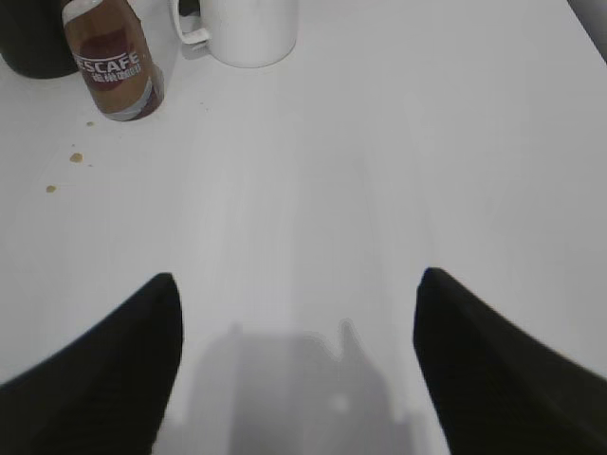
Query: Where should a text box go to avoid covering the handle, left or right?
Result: Right
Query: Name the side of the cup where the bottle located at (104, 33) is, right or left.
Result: Left
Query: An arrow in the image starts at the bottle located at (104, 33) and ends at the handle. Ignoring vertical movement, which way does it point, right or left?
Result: Right
